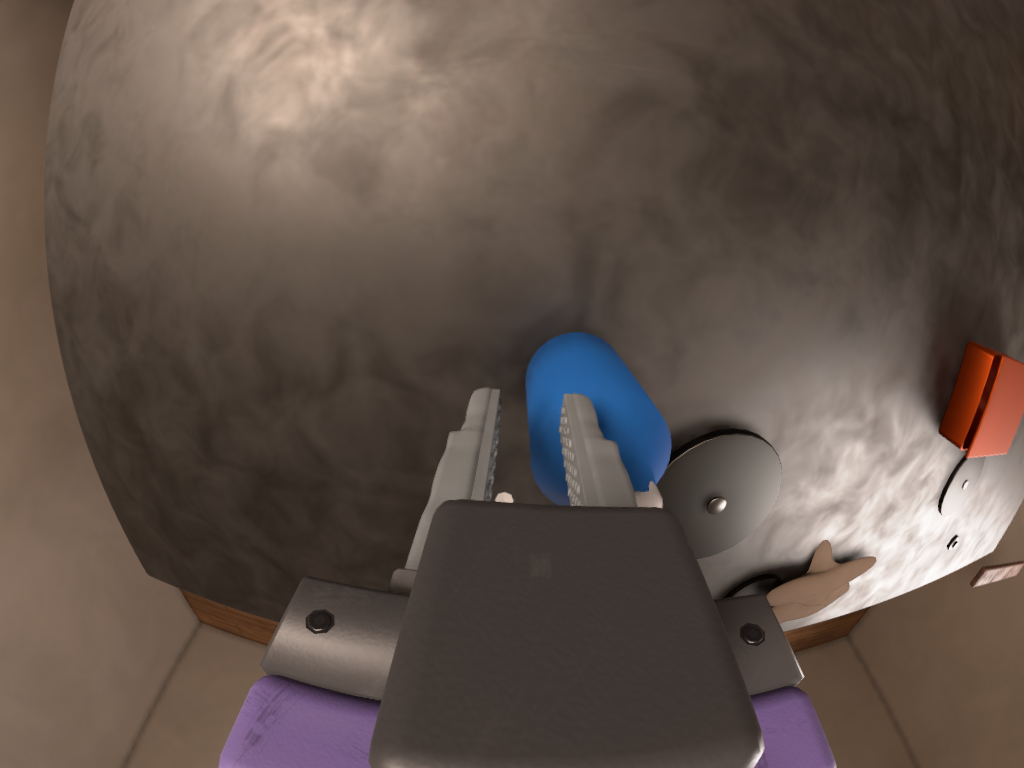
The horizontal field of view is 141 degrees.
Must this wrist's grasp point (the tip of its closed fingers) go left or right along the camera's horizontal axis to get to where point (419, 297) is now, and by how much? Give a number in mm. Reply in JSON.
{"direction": "left", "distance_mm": 69}

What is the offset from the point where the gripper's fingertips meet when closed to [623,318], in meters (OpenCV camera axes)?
(0.067, -0.054, 0.102)

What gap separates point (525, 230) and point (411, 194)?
3.01 inches

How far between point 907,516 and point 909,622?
7.471 feet

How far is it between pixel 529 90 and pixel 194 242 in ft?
0.884

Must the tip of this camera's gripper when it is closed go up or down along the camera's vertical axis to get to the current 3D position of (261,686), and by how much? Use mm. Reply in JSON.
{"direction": "down", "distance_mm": 30}

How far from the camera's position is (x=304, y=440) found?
308mm

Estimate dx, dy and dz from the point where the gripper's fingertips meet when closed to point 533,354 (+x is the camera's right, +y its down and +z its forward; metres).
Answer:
(0.007, -0.030, 0.112)

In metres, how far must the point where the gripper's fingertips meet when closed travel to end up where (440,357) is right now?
0.129

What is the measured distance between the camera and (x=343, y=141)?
223 millimetres

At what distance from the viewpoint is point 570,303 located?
26.6cm

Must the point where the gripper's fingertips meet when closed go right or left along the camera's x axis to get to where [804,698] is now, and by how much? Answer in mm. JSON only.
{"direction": "right", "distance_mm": 34}

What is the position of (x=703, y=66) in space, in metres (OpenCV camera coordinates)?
(0.128, -0.213, 0.200)

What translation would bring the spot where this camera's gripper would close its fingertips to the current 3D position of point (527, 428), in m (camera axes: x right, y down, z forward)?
(0.004, 0.022, 0.133)

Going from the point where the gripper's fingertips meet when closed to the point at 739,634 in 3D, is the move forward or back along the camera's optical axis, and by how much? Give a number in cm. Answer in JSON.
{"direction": "back", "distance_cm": 11.8}

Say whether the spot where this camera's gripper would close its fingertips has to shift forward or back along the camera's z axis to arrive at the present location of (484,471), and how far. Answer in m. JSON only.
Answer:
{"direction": "back", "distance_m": 0.057}

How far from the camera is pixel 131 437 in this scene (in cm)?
31.3

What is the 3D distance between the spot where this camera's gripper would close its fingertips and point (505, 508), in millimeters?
120

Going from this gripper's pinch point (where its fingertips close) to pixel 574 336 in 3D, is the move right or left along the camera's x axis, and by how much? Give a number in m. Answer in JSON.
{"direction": "right", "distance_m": 0.033}

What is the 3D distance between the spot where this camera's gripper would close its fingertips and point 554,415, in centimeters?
2.1
